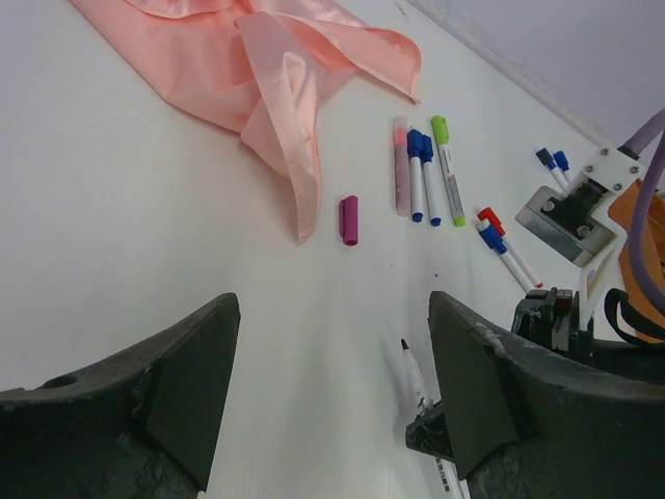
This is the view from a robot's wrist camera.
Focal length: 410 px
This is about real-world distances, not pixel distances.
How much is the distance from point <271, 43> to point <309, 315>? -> about 17.7 centimeters
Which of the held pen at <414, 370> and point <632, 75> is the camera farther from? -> point <632, 75>
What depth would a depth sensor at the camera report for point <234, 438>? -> about 21.9 centimeters
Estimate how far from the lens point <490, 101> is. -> about 58.0 centimeters
